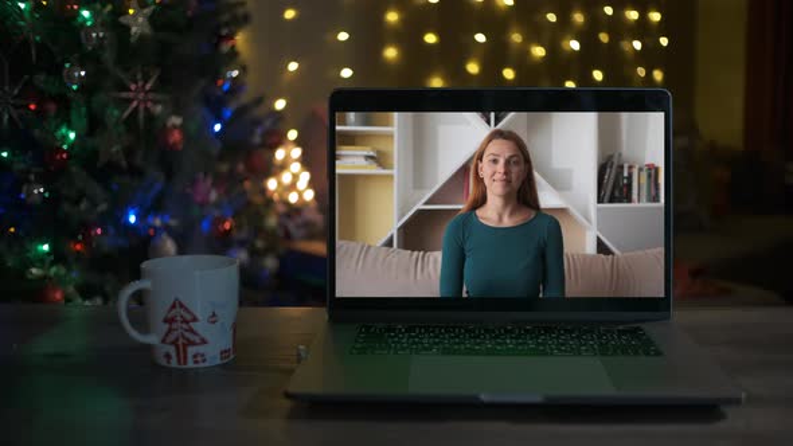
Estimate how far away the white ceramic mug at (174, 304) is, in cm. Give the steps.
Endpoints: (117, 309), (238, 309)
Actual size ≈ 10.8 cm
Size in pixels = 238 - 117 = 121 px
Focal length ≈ 840 px
Depth = focal length × actual size / size in pixels = 840 × 10.8 / 121 = 75.0 cm
